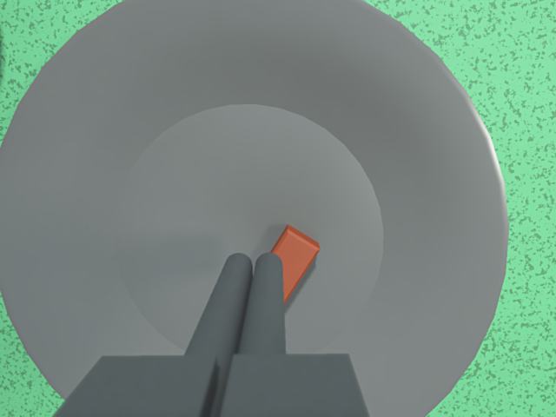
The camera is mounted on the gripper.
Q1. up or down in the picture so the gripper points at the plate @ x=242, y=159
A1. Should be up.

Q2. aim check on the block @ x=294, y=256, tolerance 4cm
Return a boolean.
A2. true

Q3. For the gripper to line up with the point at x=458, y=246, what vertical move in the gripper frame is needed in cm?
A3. Nudge it 0.3cm up.

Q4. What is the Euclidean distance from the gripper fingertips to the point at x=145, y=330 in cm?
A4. It measures 9.2cm.

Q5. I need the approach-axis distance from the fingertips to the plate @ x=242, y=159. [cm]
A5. Looks like 4.9cm.

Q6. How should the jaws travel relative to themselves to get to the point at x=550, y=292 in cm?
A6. About 15.2cm right, 2.5cm down and 4.4cm forward.

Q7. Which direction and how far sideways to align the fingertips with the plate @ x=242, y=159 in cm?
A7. Estimate: 0.8cm left.

